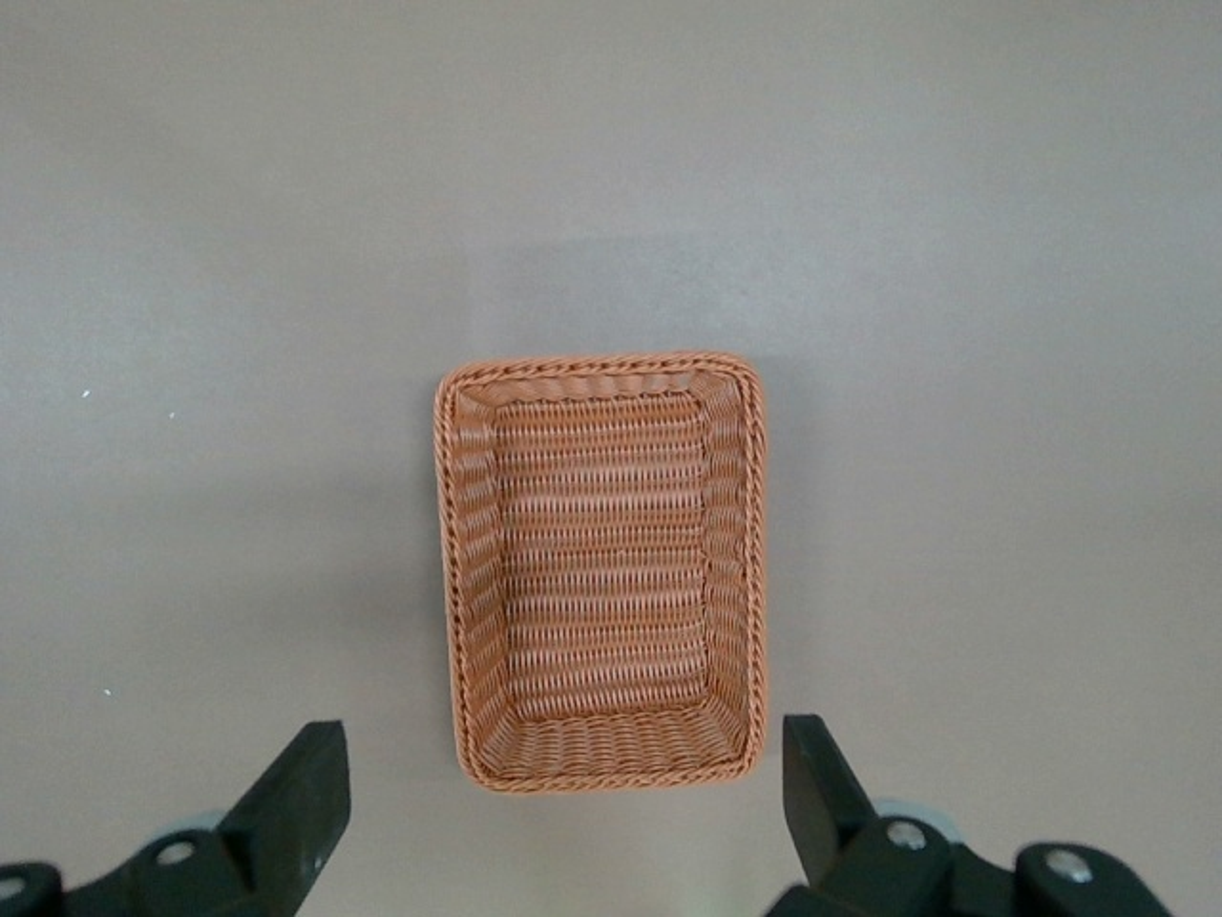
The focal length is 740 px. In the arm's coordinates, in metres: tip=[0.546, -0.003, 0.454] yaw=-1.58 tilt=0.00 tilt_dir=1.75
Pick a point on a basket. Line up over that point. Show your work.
Basket: pixel (600, 478)
Where the gripper would land: (599, 471)
Gap right in the image ≈ 0.001 m
Gap up in the image ≈ -0.006 m
Image right, in the arm's axes = (cos(yaw), sin(yaw)) = (cos(-1.58), sin(-1.58)) = (-0.009, -1.000)
Image up, in the arm's axes = (-sin(yaw), cos(yaw)) = (1.000, -0.009)
Move = gap right * image right + gap up * image up = 0.001 * (-0.009, -1.000) + (-0.006) * (1.000, -0.009) = (-0.006, -0.001) m
New position = tip + move = (0.546, -0.003) + (-0.006, -0.001) = (0.540, -0.004) m
Length of the move = sqrt((-0.006)^2 + (-0.001)^2) = 0.006 m
Already lined up (within 0.02 m)? 0.006 < 0.02, so yes
